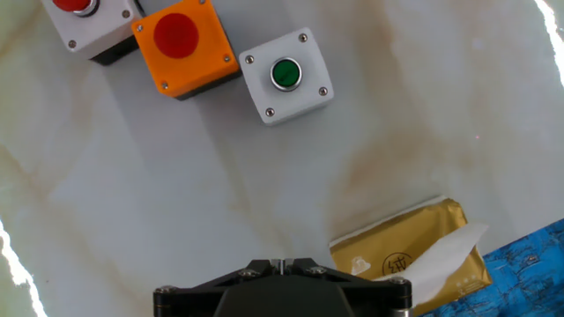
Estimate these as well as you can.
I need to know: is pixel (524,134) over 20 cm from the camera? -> yes
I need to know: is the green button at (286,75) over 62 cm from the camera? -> no
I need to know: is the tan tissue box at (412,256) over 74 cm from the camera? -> no
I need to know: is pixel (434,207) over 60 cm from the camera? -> no
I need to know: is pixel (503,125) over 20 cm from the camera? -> yes
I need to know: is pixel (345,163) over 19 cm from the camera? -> yes
